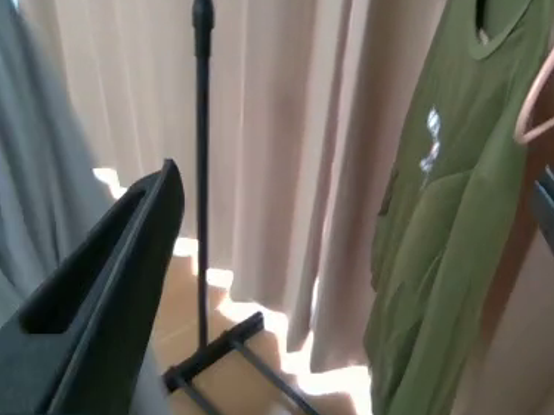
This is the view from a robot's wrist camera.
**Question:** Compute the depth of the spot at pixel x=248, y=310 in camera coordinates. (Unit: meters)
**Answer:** 1.253

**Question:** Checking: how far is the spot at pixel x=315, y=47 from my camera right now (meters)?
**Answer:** 0.762

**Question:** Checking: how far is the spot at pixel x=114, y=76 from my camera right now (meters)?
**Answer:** 1.220

